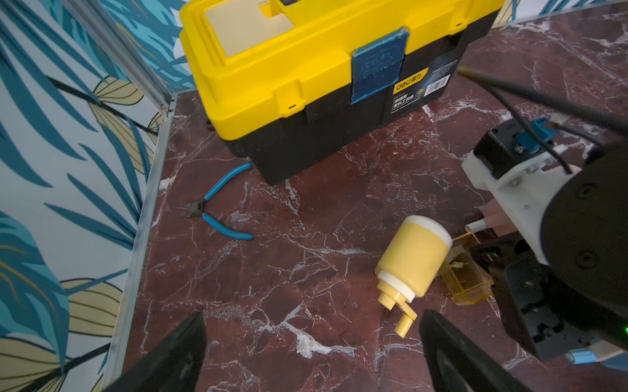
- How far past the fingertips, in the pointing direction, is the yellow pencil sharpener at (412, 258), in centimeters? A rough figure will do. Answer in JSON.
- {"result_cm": 9}
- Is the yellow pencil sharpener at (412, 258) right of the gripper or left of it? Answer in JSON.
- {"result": "right"}
